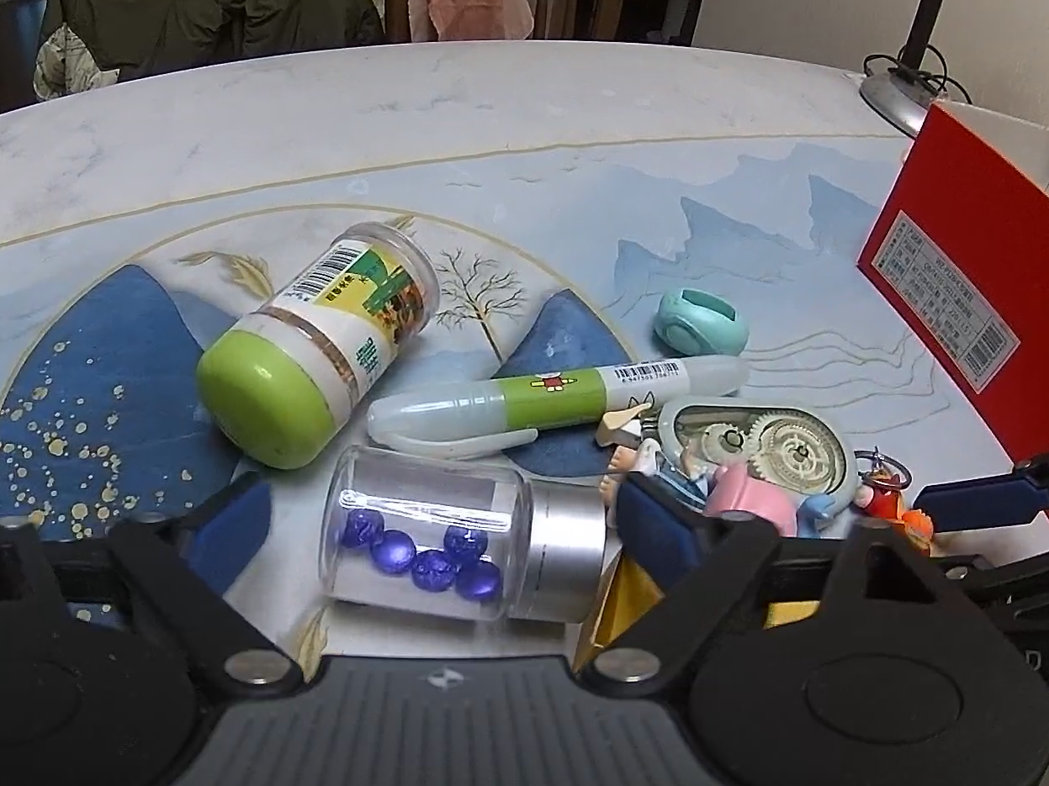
Question: which is nearer, the toy @ (695, 322) or the small jar @ (293, 367)
1: the toy 2: the small jar
Answer: 2

Question: Tell me how wide the small jar @ (293, 367) is.
1: 4.0 centimetres 2: 2.2 centimetres
Answer: 1

